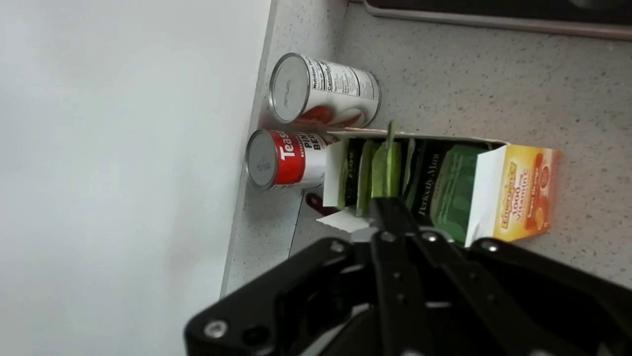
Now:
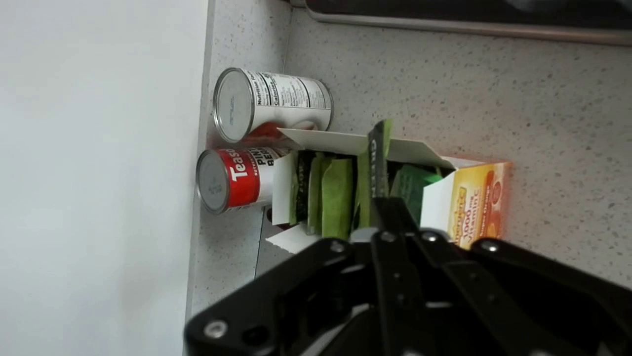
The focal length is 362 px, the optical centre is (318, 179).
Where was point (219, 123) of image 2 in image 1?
[273, 105]
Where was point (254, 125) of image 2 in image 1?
[307, 108]
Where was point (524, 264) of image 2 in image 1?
on the gripper
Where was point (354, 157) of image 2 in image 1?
[405, 140]
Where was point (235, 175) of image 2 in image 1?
[284, 154]
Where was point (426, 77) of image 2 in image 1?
[477, 71]
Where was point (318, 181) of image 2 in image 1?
[368, 164]
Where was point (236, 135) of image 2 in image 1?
[289, 116]
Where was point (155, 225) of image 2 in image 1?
[204, 197]
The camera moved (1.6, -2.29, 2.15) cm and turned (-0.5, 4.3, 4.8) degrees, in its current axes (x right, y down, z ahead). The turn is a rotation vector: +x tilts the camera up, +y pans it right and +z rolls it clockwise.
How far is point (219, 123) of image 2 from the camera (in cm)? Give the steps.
Same point in image 1: (273, 105)
Lens distortion: small
With the camera's turn undone = (273, 105) rotated by (0.5, -4.3, -4.8) degrees = (239, 106)
Disparity in x = 239 - 219 = 20 px
Pixels from centre = 239 - 318 = -79 px
Depth = (focal length * move right - pixels from centre * move ahead) / disparity = (362 * 1.6 - (-79) * 2.15) / 20 = (579.2 - (-169.85)) / 20 = 749.05 / 20 = 37.5 cm
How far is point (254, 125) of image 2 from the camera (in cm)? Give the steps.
Same point in image 1: (307, 108)
Lens distortion: small
With the camera's turn undone = (307, 108) rotated by (0.5, -4.3, -4.8) degrees = (274, 107)
Disparity in x = 274 - 254 = 20 px
Pixels from centre = 274 - 318 = -44 px
Depth = (focal length * move right - pixels from centre * move ahead) / disparity = (362 * 1.6 - (-44) * 2.15) / 20 = (579.2 - (-94.6)) / 20 = 673.8 / 20 = 33.7 cm
